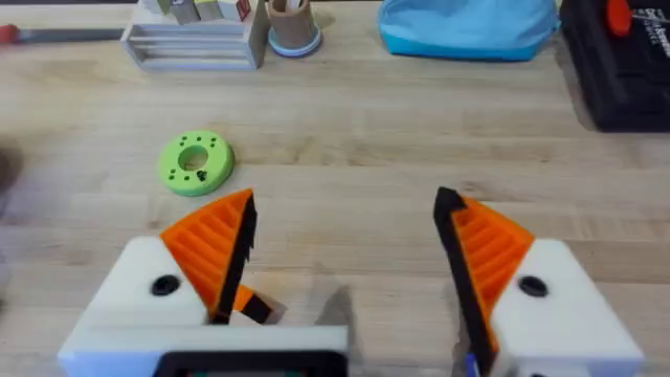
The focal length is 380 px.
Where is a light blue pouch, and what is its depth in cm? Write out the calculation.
Pixel: (456, 29)
Edge pixels: (379, 30), (554, 30)
Size in pixels = 554 - 379 = 175 px
Real size ≈ 23.6 cm
Depth = focal length · real size / size in pixels = 380 · 23.6 / 175 = 51.2 cm
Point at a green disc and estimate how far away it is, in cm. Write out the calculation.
Pixel: (196, 161)
Edge pixels: (170, 189), (221, 137)
Size in pixels = √((221 - 170)² + (189 - 137)²) = 73 px
Real size ≈ 8.8 cm
Depth = focal length · real size / size in pixels = 380 · 8.8 / 73 = 45.8 cm
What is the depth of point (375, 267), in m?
0.418
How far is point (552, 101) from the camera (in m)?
0.512
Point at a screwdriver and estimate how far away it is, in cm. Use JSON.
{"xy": [45, 37], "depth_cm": 60.7}
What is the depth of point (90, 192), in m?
0.479
